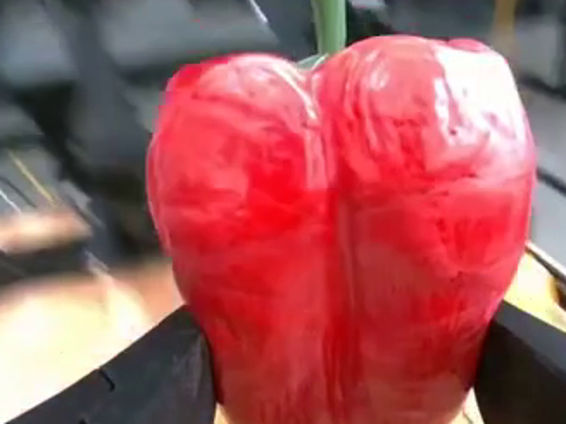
Operator: Distance, the surface at (175, 162) to the surface at (178, 349)?
Robot: about 2.7 centimeters
Operator: Camera-to-surface at (197, 259) range?
Robot: about 8.6 centimeters
Operator: Estimate how far from the lens the surface at (225, 271) is.
Robot: about 8.4 centimeters
Operator: Which of the surface at (97, 211) and the surface at (335, 199) is at the greater distance from the camera?
Robot: the surface at (97, 211)
Operator: What distance separates the surface at (57, 62) from the camera?
Robot: about 94.8 centimeters
